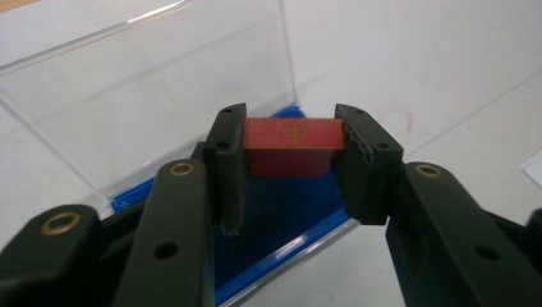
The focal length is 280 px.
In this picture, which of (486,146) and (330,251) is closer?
(330,251)

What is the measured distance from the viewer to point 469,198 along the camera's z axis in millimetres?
67

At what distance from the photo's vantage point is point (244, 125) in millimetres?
99

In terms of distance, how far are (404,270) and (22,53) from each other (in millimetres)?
314

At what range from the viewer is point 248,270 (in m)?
0.148

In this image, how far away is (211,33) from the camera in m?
0.244

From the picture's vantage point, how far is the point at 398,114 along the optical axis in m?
0.210

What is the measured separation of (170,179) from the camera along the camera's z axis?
0.072m

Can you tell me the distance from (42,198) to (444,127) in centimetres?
28.4

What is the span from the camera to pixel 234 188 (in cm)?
8.3

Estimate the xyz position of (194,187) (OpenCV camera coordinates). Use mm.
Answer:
(-19, 8, 70)

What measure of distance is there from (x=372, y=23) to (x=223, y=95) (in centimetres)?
15.3

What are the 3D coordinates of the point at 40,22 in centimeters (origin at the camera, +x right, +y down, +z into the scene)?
(-20.7, -11.8, 24.8)

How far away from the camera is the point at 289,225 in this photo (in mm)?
159

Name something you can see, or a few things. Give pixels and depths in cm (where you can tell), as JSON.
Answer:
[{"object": "clear plastic lid", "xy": [146, 96]}, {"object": "red block", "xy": [294, 146], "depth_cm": 9.7}, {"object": "blue tray", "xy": [288, 212], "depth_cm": 16.2}]

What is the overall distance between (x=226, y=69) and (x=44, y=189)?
15.4 centimetres

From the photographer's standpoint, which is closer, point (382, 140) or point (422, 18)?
point (382, 140)

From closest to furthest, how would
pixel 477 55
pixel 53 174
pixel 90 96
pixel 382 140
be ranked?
1. pixel 382 140
2. pixel 53 174
3. pixel 90 96
4. pixel 477 55
